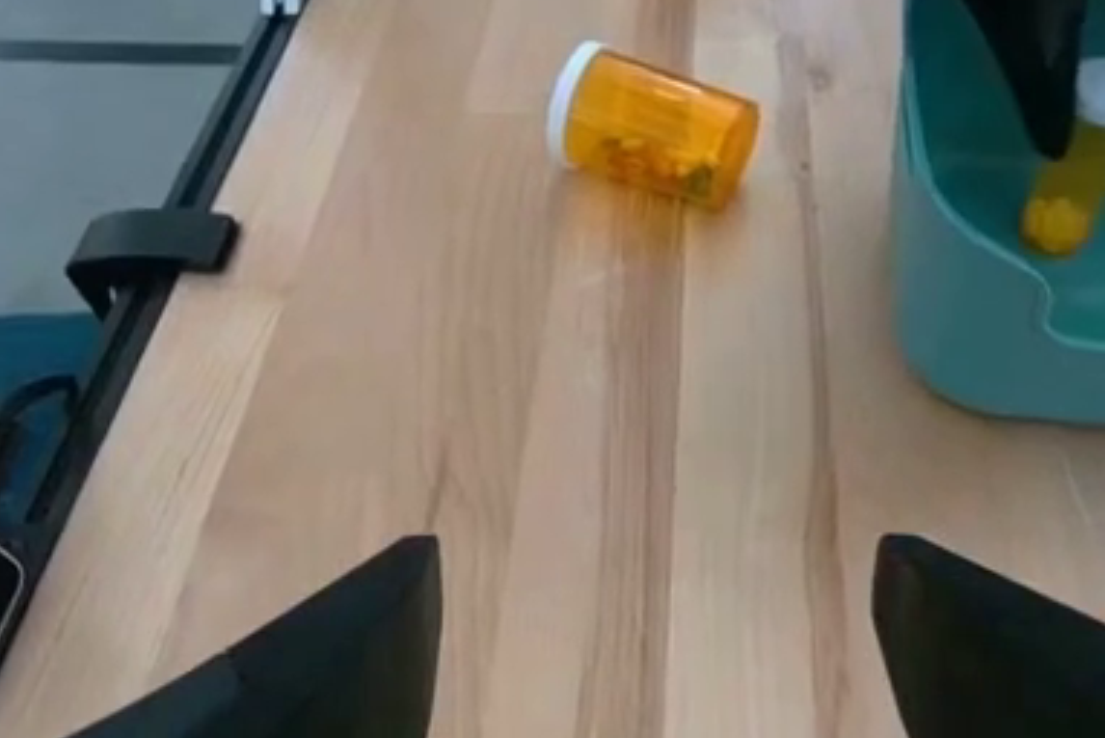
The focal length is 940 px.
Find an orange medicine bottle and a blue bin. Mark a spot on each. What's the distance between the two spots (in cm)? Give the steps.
Orange medicine bottle: at (649, 128), depth ≈ 33.2 cm
Blue bin: at (1045, 337), depth ≈ 23.6 cm
Difference across the image ≈ 12.3 cm
Depth difference = 33.2 − 23.6 = 9.6 cm
Straight-line distance = √(difference across the image² + depth difference²) = √(12.3² + 9.6²) = 15.6 cm
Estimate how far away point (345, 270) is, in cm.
33.9
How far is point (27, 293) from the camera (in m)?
1.497
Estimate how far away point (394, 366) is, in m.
0.312
